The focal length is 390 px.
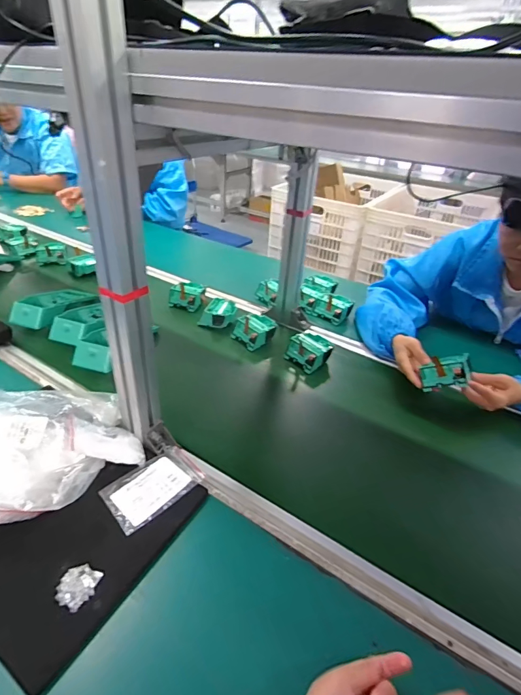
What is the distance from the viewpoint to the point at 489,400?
63.4 cm

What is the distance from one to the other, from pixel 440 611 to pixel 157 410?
1.378ft

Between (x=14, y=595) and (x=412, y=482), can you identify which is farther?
(x=412, y=482)

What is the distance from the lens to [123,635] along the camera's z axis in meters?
0.40

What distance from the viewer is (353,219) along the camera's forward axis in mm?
1545

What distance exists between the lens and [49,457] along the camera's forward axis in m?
0.49

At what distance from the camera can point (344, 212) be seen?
154.9 centimetres

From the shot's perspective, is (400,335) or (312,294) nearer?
(400,335)

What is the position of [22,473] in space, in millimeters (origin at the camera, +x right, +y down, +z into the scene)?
(-287, 151, 467)

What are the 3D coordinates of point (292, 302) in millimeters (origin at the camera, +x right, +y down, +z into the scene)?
(72, -103, 866)

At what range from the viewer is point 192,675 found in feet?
1.25

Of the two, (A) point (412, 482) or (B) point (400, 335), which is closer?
(A) point (412, 482)

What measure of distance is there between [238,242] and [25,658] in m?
2.60

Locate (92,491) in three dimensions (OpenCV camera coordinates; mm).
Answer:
(-217, 185, 502)

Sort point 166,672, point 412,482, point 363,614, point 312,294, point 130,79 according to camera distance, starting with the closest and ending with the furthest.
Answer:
1. point 130,79
2. point 166,672
3. point 363,614
4. point 412,482
5. point 312,294

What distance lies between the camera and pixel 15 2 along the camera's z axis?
1.214ft

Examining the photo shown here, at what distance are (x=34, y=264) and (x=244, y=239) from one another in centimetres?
188.0

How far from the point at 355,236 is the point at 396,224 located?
0.18 metres

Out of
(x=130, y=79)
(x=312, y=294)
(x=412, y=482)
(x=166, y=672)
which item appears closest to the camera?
(x=130, y=79)

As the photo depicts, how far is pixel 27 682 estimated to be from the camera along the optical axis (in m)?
0.36

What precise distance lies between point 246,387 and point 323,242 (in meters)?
1.14

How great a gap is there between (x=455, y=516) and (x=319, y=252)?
1327 millimetres

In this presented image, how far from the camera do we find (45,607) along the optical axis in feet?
1.33
